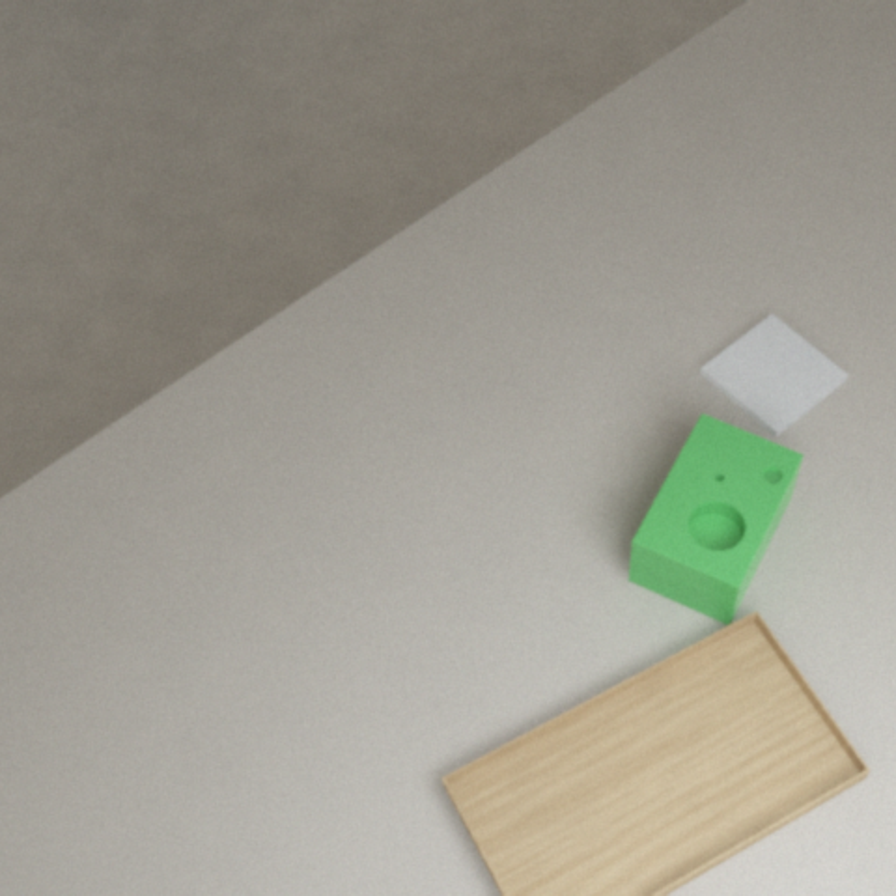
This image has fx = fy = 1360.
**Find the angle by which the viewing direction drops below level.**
About 57°.

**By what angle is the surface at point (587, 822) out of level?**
About 0°.

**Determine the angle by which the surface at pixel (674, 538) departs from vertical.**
About 90°.

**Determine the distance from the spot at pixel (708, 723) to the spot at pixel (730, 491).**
About 6 in.

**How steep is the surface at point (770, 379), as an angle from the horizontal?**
About 0°.

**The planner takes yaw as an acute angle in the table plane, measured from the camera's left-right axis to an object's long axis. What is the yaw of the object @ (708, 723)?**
About 27°.

